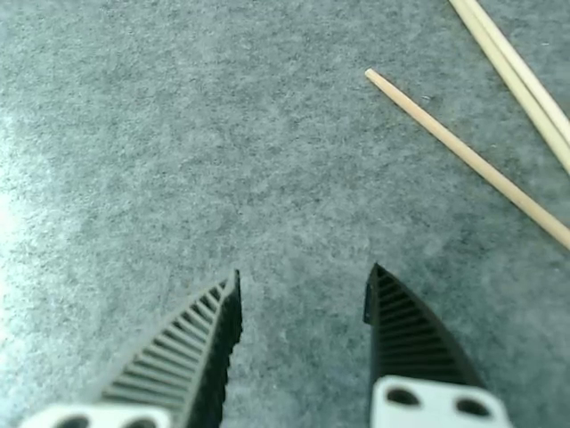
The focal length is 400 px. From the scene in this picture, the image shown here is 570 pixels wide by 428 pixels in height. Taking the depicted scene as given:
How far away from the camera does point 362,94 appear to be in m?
0.186

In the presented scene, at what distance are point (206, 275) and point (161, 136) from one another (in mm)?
75

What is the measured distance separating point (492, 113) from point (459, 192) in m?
0.041

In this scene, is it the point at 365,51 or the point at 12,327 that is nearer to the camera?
the point at 12,327

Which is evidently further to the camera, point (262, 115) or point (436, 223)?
point (262, 115)

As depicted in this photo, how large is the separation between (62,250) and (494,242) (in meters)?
0.177

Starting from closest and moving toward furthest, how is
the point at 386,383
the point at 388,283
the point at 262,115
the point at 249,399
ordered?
the point at 386,383
the point at 388,283
the point at 249,399
the point at 262,115

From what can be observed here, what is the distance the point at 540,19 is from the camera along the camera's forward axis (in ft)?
0.614

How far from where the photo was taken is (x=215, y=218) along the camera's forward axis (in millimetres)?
171

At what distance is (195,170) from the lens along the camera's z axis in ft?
0.599

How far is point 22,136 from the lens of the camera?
0.206 metres

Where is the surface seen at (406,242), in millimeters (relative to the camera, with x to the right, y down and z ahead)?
(48, 11, 155)

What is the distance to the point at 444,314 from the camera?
143mm

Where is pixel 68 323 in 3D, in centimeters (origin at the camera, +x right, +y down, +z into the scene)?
(-8.6, 4.3, 16.2)

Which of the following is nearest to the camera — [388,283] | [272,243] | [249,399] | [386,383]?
[386,383]

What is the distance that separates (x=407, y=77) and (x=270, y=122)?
0.066 meters

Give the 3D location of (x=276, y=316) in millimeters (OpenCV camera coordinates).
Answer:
(-2, 38, 151)

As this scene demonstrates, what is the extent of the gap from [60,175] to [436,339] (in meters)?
0.179

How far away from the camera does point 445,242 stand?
0.501 feet

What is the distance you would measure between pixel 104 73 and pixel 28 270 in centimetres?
10.9

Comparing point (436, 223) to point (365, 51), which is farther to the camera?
point (365, 51)

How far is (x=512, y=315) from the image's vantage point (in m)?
0.139

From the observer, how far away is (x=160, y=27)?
8.81 inches
